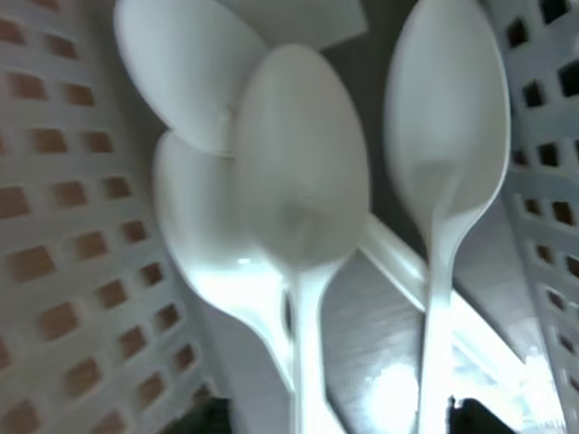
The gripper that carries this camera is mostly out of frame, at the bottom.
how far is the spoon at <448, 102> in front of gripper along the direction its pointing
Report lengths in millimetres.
62 mm or so.
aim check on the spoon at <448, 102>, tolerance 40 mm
no
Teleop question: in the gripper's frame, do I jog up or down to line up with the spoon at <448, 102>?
It's up.
